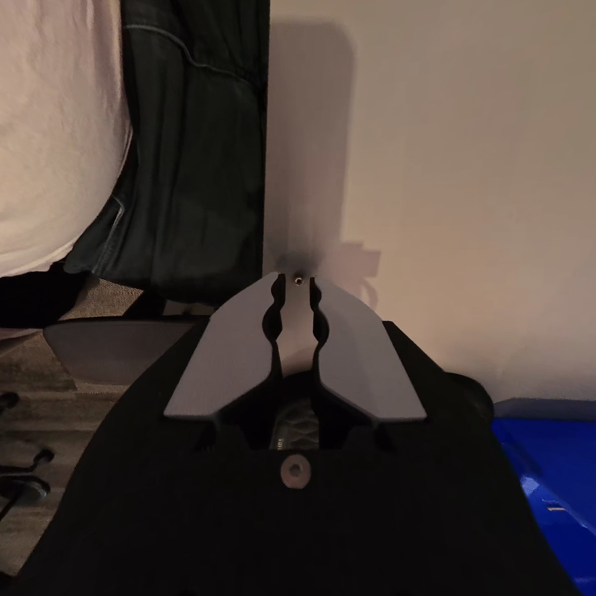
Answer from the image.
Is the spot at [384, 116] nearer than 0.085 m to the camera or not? No
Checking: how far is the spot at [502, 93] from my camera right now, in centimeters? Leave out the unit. 11.1
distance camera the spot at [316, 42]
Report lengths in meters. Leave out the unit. 0.100
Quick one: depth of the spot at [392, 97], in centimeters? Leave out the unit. 11.0
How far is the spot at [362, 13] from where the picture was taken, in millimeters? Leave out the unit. 97
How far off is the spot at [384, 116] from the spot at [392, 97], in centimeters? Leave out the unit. 0.7
